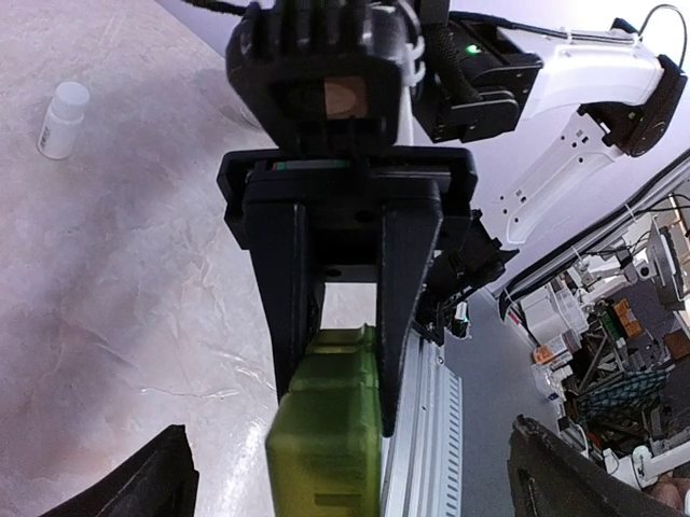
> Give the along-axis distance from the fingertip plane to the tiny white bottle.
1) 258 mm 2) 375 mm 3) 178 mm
3
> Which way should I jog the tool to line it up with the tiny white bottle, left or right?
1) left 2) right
1
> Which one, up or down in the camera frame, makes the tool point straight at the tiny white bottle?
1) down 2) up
2
